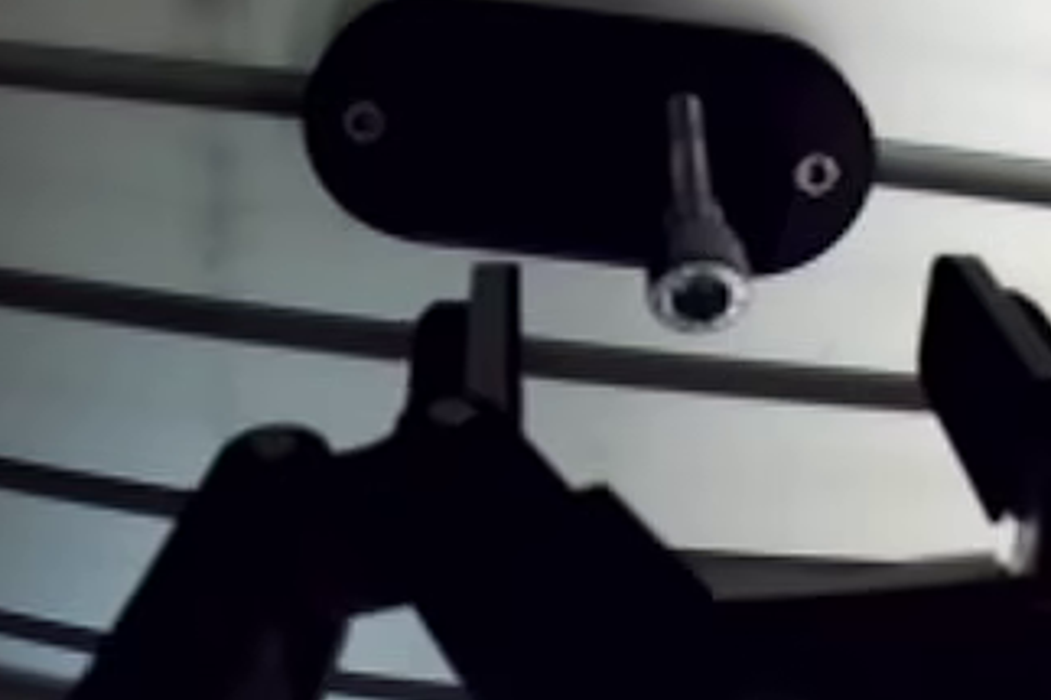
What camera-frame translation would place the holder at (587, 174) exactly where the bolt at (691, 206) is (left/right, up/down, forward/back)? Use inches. right 0.6 / down 0.2 / back 1.0
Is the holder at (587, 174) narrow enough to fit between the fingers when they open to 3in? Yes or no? yes
